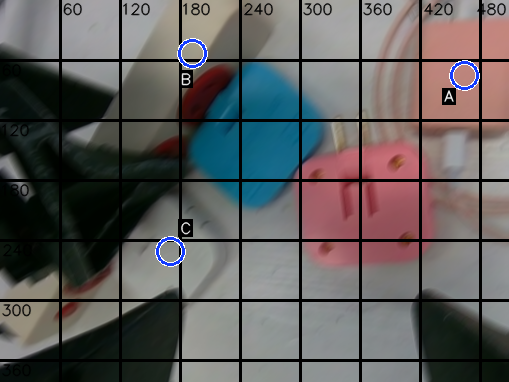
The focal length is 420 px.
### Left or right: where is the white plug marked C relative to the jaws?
left

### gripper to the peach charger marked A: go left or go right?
right

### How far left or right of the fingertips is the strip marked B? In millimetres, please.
left by 49mm

